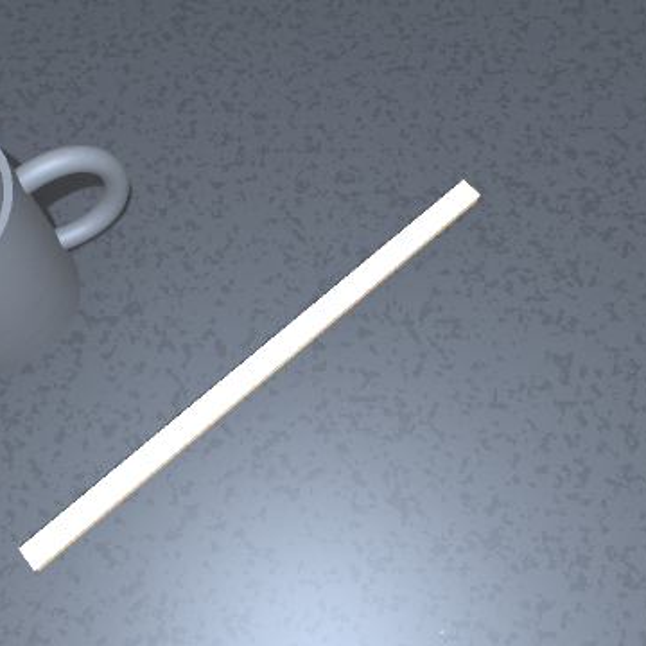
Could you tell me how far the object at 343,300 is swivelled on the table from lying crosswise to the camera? 42 degrees
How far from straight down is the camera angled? 20 degrees
